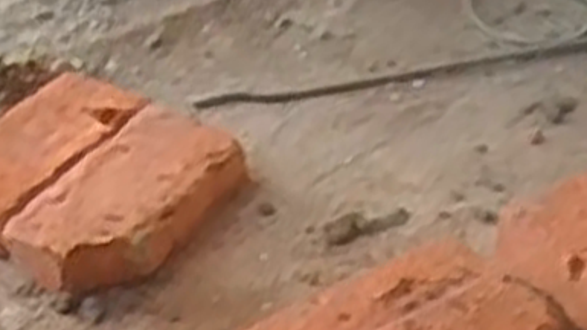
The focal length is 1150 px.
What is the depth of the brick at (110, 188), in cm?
94.7
